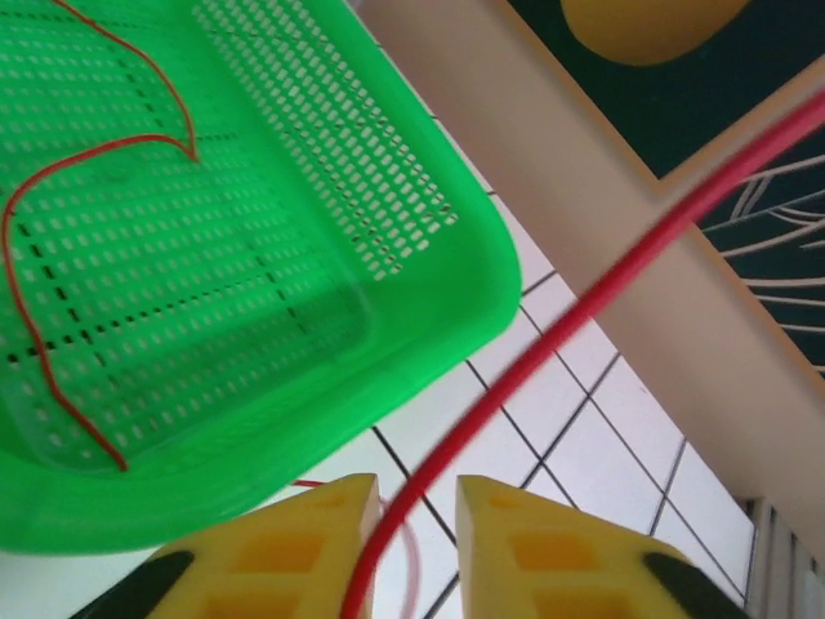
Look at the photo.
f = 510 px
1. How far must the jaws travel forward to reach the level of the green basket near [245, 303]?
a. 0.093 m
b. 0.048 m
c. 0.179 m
c. 0.179 m
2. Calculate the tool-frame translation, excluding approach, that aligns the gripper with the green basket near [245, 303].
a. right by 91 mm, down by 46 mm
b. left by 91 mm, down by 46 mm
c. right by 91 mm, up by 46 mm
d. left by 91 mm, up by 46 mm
b. left by 91 mm, down by 46 mm
